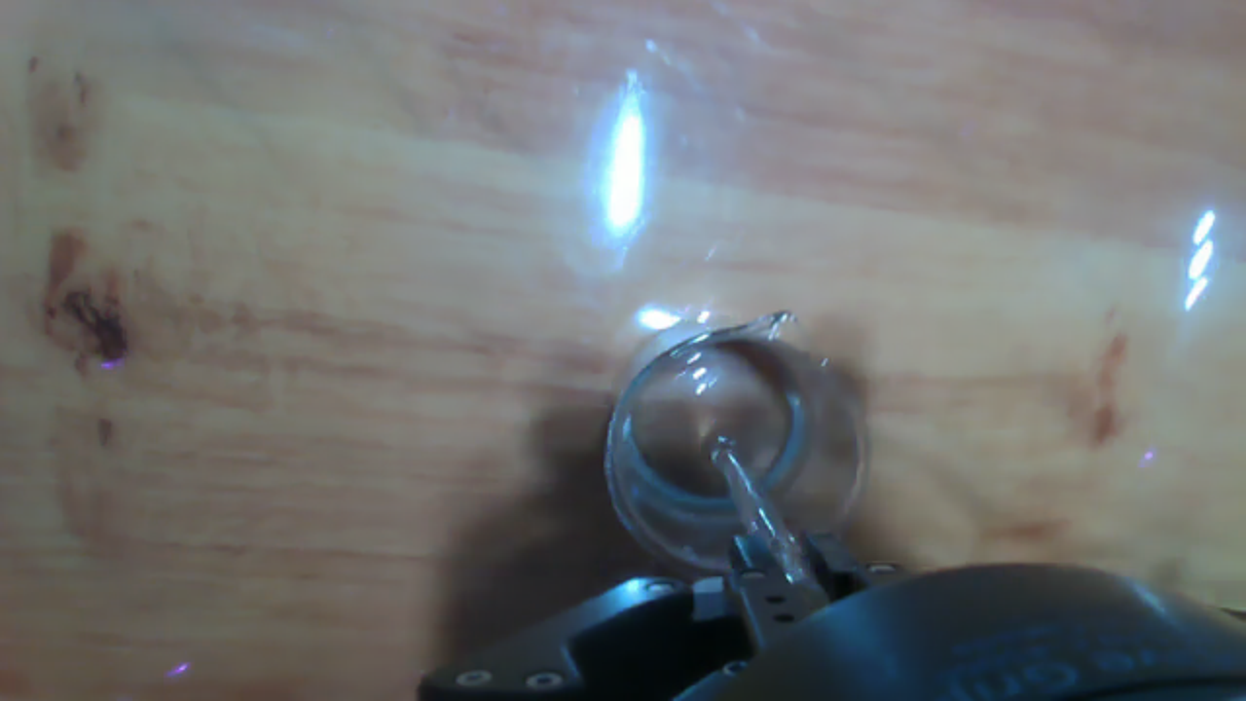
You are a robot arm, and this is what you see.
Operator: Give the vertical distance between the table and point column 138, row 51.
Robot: 0.0 cm
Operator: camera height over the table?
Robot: 39.2 cm
